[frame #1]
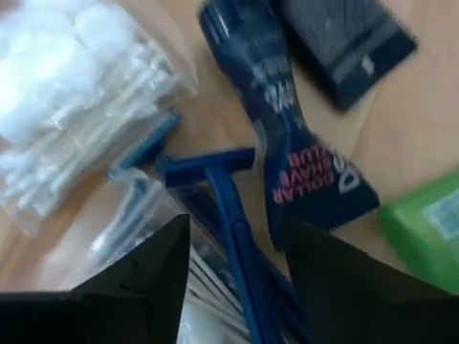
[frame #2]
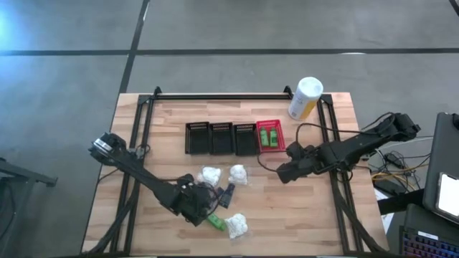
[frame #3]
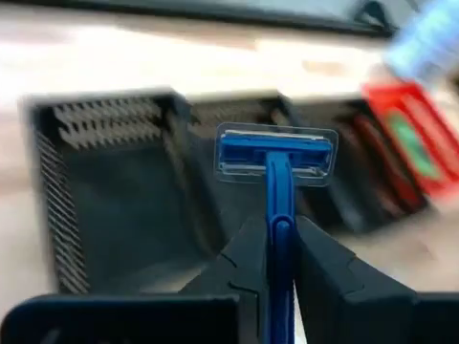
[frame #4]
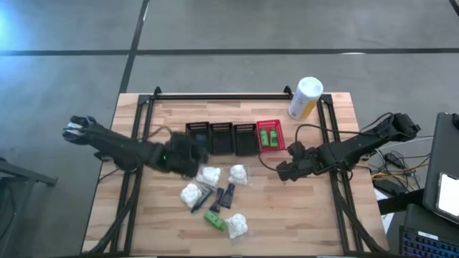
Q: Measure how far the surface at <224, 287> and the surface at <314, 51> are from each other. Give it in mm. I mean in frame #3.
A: 458 millimetres
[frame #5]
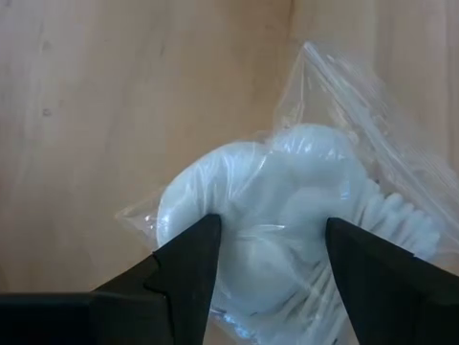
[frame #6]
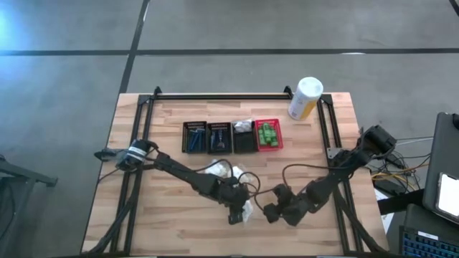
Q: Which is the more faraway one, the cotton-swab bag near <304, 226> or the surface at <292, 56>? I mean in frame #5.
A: The surface at <292, 56>
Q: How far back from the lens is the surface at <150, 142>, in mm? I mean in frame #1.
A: 130 millimetres
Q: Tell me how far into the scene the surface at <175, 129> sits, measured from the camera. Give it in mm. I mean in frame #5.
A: 110 millimetres
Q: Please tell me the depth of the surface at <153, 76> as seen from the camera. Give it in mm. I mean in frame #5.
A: 112 millimetres
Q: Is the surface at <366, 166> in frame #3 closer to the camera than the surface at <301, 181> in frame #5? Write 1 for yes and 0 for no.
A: 0
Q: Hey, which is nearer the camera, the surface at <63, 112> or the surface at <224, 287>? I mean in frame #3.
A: The surface at <224, 287>
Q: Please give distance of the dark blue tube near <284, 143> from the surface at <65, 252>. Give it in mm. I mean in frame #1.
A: 108 millimetres
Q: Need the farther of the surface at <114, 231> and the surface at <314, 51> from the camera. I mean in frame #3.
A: The surface at <314, 51>
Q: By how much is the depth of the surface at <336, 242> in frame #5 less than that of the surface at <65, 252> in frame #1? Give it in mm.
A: 42 millimetres
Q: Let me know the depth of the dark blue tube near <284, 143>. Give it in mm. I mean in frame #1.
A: 113 millimetres
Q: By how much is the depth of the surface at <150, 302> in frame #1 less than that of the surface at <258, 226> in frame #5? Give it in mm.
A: 42 millimetres
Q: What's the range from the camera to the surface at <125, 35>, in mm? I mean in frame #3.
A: 358 millimetres
